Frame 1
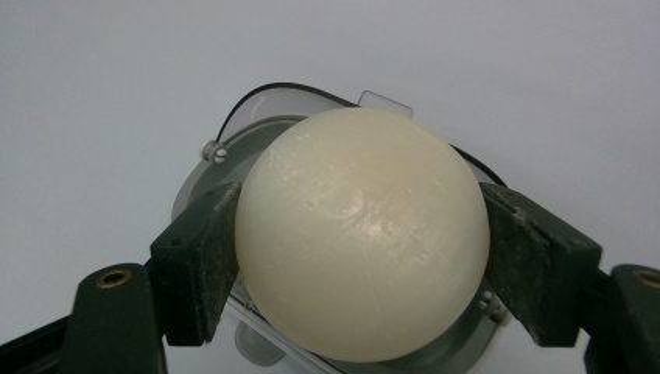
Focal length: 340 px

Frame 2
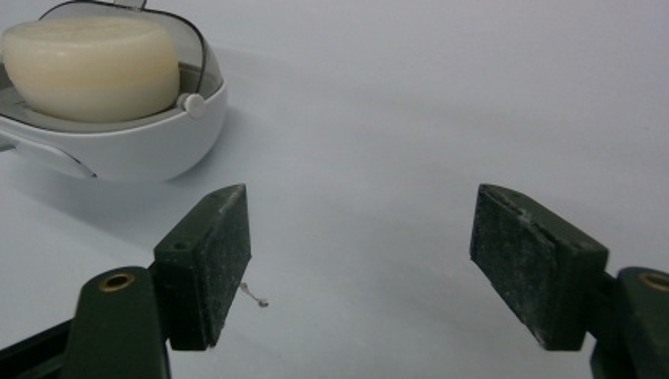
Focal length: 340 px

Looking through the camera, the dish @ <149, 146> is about 15 cm away.
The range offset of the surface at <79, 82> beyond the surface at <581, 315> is 7 cm.
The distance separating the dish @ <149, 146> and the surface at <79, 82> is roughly 4 cm.
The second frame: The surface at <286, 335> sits 14 cm from the camera.
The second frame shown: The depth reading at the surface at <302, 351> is 14 cm.
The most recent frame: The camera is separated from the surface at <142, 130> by 14 cm.
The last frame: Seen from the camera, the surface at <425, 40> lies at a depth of 20 cm.
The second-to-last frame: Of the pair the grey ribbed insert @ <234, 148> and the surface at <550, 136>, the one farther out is the surface at <550, 136>.
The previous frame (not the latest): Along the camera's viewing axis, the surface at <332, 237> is 8 cm out.
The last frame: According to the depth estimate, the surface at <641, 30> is 18 cm from the camera.
